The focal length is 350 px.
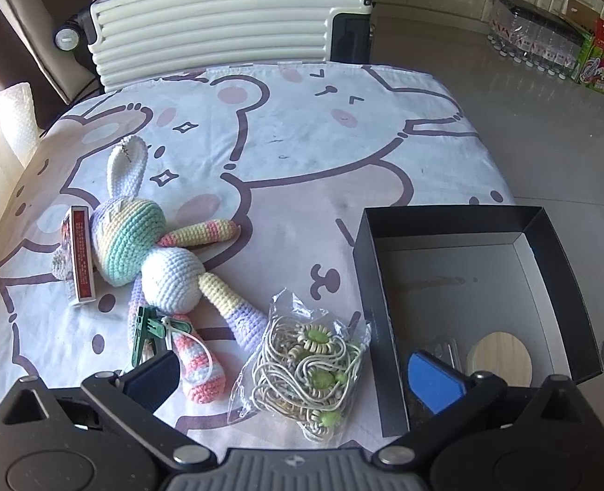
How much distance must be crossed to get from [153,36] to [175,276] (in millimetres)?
434

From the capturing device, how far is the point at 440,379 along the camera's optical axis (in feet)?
0.340

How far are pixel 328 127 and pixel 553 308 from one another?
325 millimetres

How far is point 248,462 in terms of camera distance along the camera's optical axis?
57 millimetres

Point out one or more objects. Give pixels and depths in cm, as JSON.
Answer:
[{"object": "green clip", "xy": [147, 330], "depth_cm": 26.4}, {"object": "crocheted rabbit", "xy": [147, 249], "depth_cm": 29.9}, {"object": "round wooden disc", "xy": [501, 357], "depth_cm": 26.1}, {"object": "cream suitcase", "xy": [221, 25], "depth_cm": 48.1}, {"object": "black box", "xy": [363, 253], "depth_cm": 28.5}]

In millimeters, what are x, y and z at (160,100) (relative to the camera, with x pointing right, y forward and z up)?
(-215, 477, 228)

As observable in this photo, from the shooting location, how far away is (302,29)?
519mm

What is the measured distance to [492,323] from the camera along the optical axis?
0.280m

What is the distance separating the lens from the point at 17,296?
12.33 inches

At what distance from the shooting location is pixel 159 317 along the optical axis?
27.2 centimetres

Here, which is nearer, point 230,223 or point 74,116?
point 230,223

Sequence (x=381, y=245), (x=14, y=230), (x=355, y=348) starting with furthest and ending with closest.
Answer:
(x=14, y=230) > (x=381, y=245) > (x=355, y=348)

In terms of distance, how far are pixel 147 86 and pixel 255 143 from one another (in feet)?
0.872

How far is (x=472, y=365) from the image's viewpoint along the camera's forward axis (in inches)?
10.17

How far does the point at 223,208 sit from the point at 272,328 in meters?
0.148

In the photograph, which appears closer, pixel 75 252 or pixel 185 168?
pixel 75 252

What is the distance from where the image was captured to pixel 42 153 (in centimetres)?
45.2

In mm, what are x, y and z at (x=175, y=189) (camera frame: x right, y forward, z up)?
(-140, 370, 64)
